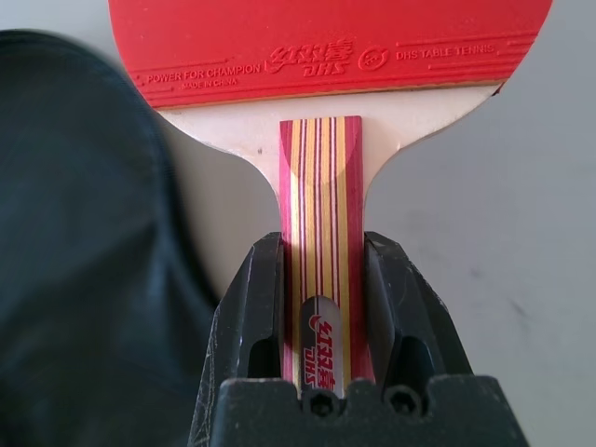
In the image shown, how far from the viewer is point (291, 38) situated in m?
0.102

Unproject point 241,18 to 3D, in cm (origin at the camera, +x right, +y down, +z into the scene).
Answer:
(-1.5, -5.9, 10.4)

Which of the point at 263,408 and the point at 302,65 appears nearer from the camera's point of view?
the point at 263,408

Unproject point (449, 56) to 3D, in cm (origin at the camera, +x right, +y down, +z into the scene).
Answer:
(4.1, -4.4, 9.6)

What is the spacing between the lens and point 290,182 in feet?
0.331

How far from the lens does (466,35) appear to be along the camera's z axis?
95 mm

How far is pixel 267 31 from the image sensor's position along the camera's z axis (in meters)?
0.103

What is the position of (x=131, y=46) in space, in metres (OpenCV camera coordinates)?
(-0.049, -0.054, 0.111)

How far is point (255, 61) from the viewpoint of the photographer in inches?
4.10

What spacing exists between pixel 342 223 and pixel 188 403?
12.3cm

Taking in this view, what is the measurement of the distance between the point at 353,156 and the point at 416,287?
3.7 cm

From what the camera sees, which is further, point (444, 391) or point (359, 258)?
point (359, 258)

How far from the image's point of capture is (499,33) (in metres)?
0.094

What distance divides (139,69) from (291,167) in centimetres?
5.7

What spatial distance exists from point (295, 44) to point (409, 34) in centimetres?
3.1

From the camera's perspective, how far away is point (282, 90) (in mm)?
103

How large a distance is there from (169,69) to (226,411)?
96 mm

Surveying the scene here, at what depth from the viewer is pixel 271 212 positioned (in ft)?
0.639

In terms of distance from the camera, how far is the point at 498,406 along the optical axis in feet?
0.184

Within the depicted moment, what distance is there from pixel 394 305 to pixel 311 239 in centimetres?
2.9
